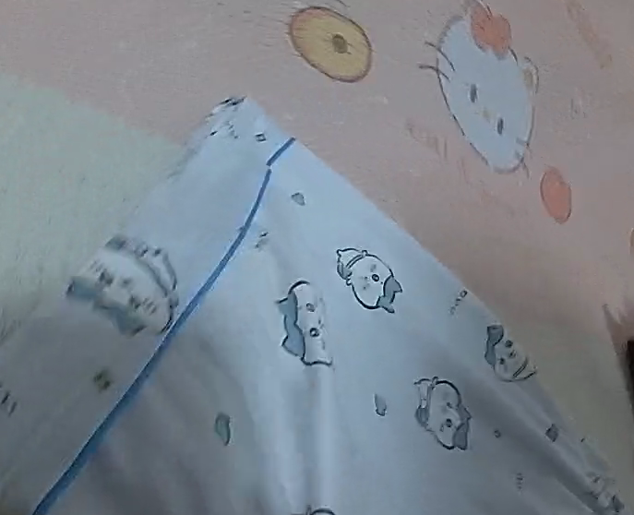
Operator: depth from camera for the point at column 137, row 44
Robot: 0.313m
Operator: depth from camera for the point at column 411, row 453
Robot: 0.228m
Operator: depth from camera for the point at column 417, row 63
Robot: 0.450m
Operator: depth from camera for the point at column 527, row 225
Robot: 0.537m
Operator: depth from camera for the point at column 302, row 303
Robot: 0.226m
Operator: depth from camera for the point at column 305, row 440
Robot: 0.183m
